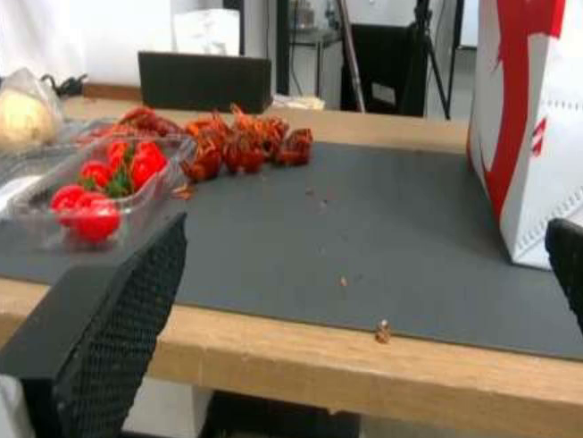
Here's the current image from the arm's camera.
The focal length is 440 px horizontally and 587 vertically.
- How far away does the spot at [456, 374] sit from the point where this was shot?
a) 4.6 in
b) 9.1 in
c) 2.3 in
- b
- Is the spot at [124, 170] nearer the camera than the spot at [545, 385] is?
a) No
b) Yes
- a
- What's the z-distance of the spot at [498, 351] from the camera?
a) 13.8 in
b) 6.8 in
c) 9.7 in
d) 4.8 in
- c
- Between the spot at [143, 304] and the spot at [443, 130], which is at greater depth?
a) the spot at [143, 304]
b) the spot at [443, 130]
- b
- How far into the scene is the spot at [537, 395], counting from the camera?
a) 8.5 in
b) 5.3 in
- a
